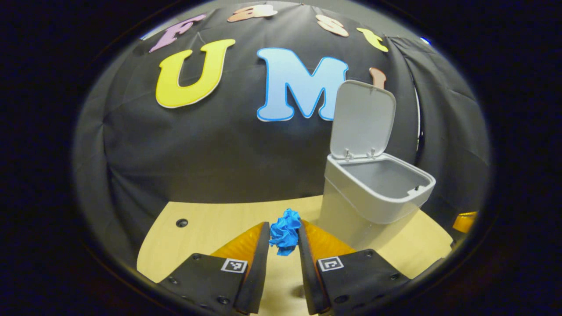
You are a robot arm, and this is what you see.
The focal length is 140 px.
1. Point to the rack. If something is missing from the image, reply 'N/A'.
N/A
2. Give me the direct distance from the desk at (210, 228) to the spot at (211, 222). Use a full sentence. If something is missing from the image, reply 'N/A'.
The real-world distance between the desk at (210, 228) and the spot at (211, 222) is approximately 0.030 m.
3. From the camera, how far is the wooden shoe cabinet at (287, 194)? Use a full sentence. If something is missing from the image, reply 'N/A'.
N/A
